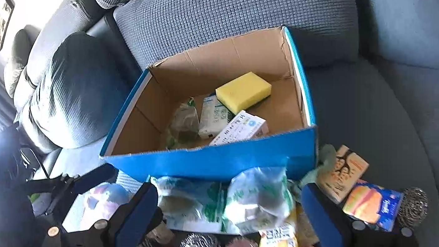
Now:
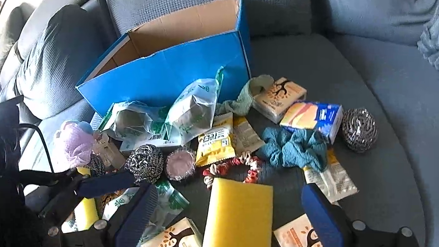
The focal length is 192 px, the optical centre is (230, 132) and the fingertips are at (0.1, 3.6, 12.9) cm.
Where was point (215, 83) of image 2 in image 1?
[282, 185]
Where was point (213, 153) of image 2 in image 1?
out of view
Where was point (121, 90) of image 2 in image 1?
[159, 166]
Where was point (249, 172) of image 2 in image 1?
out of view
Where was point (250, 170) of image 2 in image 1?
out of view
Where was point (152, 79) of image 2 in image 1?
[199, 166]
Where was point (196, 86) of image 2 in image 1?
[259, 186]
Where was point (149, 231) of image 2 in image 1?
out of view
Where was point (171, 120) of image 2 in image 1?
[230, 217]
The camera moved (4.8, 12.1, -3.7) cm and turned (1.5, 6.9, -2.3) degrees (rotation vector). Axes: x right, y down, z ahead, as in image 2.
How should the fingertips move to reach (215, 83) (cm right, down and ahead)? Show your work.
Match in image 1: (282, 185)
Lens distortion: small
With the camera's turn undone = (282, 185) rotated by (-1.5, -6.9, 2.3) degrees = (256, 191)
Shift in y = 191 - 83 = 108 px
Pixels from centre = 191 - 132 = 59 px
Depth = (focal length × move down - pixels from centre × move ahead) / shift = (192 × 12.1 - 59 × (-3.7)) / 108 = (2323.2 - (-218.3)) / 108 = 2541.5 / 108 = 23.5 cm
Right of the camera ≈ -1.9 cm
Down from the camera ≈ -6.2 cm
From the fingertips = (right, down, depth) - fingertips = (-1.9, -6.2, 23.5) - (0.1, 3.6, 12.9) = (-2.0, -9.8, 10.6) cm
If I closed now, would that point be between the fingertips? no
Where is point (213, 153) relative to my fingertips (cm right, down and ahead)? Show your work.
Match in image 1: out of view, so can't triangulate
Depth ≈ 22.5 cm
Right of the camera = (x - centre x) × depth / focal length = (213 - 230) × 22.5 / 192 = -2.0 cm
Down from the camera = (y - centre y) × depth / focal length = (153 - 132) × 22.5 / 192 = 2.5 cm
From the fingertips = (right, down, depth) - fingertips = (-2.0, 2.5, 22.5) - (0.1, 3.6, 12.9) = (-2.1, -1.1, 9.6) cm
If I closed now, would that point be between the fingertips? no
